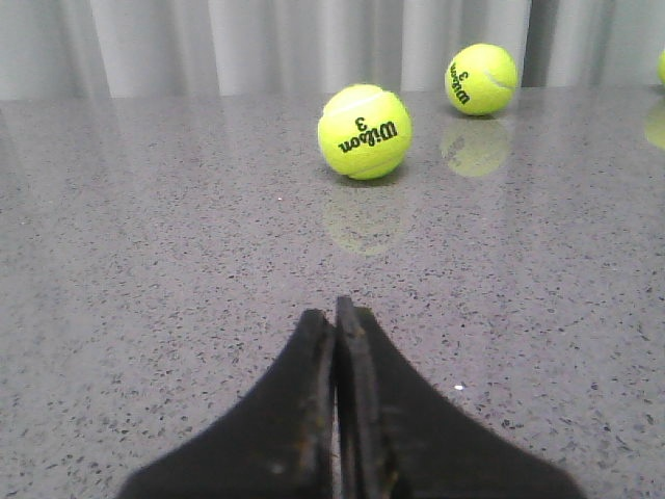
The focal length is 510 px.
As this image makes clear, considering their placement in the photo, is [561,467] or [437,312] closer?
[561,467]

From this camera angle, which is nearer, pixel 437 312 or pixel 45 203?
pixel 437 312

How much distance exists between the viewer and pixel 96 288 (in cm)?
26.6

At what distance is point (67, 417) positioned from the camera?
191 mm

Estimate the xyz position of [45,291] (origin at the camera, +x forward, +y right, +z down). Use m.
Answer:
(0.267, -0.149, 0.034)

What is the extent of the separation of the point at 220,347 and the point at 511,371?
0.120m

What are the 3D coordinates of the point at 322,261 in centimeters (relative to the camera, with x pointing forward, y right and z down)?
(27.9, -0.6, 1.9)

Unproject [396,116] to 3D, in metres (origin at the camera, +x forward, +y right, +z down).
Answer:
(0.349, 0.043, -0.075)

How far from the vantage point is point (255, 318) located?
0.237m

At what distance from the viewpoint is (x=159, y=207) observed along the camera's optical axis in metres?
0.354

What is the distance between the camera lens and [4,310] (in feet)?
0.831

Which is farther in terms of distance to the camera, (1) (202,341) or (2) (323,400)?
(1) (202,341)

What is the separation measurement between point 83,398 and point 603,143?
0.412 meters

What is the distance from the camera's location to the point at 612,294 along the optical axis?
241 mm

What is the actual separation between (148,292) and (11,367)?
0.066 m

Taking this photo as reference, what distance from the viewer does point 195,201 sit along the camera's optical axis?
360mm

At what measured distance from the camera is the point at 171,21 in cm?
62.0

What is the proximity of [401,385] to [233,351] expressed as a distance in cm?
14.7

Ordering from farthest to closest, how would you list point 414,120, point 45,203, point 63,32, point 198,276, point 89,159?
point 63,32
point 414,120
point 89,159
point 45,203
point 198,276

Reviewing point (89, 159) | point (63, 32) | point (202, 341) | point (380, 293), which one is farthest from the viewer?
point (63, 32)

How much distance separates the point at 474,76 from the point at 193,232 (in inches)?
11.98

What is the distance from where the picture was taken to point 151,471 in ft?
0.196

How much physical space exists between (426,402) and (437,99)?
53.8cm
